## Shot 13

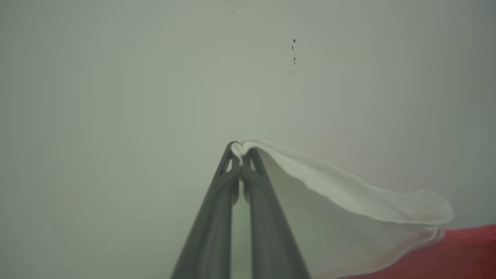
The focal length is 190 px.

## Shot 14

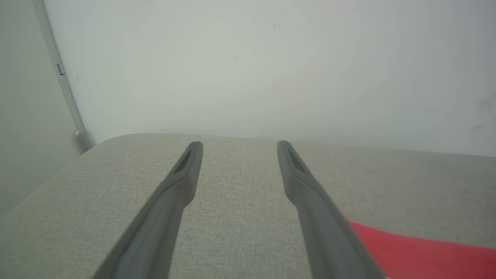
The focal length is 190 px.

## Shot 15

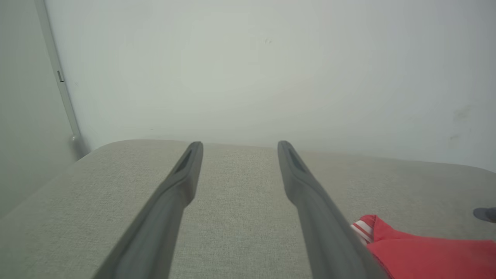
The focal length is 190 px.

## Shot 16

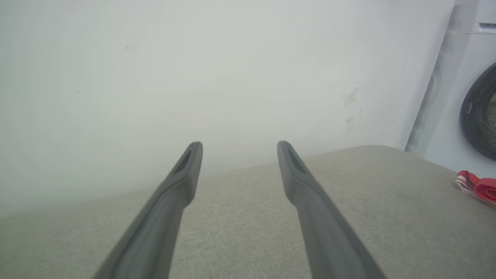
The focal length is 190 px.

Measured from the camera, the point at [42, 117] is 39 cm away.
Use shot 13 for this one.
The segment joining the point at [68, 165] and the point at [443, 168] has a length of 54 cm.
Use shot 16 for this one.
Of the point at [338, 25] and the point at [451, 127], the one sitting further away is the point at [451, 127].
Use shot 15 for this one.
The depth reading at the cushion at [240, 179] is 35 cm.
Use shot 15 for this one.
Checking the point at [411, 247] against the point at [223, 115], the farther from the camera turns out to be the point at [223, 115].
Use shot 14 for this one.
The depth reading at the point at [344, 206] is 27 cm.
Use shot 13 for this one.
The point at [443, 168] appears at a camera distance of 28 cm.
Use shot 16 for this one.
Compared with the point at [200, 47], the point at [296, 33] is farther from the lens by 8 cm.
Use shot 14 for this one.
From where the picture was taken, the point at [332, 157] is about 38 cm away.
